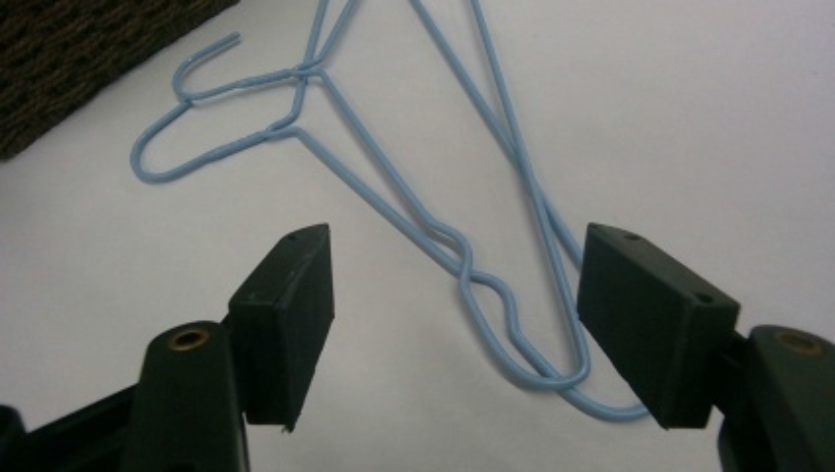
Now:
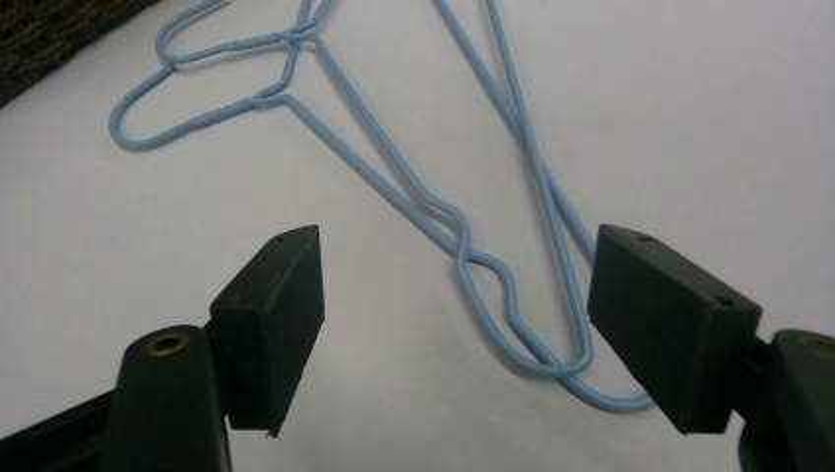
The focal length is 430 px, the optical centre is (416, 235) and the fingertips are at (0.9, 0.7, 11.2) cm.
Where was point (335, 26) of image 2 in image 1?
[340, 61]
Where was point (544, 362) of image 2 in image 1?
[545, 375]
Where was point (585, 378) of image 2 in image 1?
[584, 389]
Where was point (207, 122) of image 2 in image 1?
[222, 155]
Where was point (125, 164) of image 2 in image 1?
[145, 195]
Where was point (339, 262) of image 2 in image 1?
[349, 284]
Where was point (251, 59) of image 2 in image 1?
[262, 94]
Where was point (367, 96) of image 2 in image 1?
[372, 127]
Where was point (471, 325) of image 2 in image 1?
[475, 341]
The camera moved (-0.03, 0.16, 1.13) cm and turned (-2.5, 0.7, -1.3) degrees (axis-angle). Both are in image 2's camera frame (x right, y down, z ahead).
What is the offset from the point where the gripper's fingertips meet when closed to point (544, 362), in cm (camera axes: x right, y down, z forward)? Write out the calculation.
In image 1: (545, 375)
Lens distortion: small
Without the rotation = (545, 375) rotated by (2.5, -0.7, 1.3) degrees = (535, 357)
Parallax in x = 535 − 544 = -9 px, too small to triangulate
Depth ≈ 15.6 cm
Right of the camera = (x − centre x) × depth ÷ focal length = (544 − 416) × 15.6 ÷ 430 = 4.6 cm
Down from the camera = (y − centre y) × depth ÷ focal length = (362 − 235) × 15.6 ÷ 430 = 4.6 cm
From the fingertips = (right, down, depth) − fingertips = (4.6, 4.6, 15.6) − (0.9, 0.7, 11.2) = (3.7, 3.9, 4.4) cm
Between the fingers? no
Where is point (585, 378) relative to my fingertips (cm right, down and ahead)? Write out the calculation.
In image 1: (584, 389)
Lens distortion: small
Without the rotation = (584, 389) rotated by (2.5, -0.7, 1.3) degrees = (572, 371)
Parallax in x = 572 − 585 = -13 px
Pixels from centre = 572 − 416 = 156 px
Depth = (focal length × move right − pixels from centre × move ahead) ÷ parallax = (430 × (-0.03) − 156 × 1.13) ÷ (-13) = (-12.9 − 176.28) ÷ (-13) = -189.18 ÷ (-13) = 14.6 cm
Right of the camera = (x − centre x) × depth ÷ focal length = (585 − 416) × 14.6 ÷ 430 = 5.7 cm
Down from the camera = (y − centre y) × depth ÷ focal length = (378 − 235) × 14.6 ÷ 430 = 4.9 cm
From the fingertips = (right, down, depth) − fingertips = (5.7, 4.9, 14.6) − (0.9, 0.7, 11.2) = (4.8, 4.2, 3.4) cm
Between the fingers? no
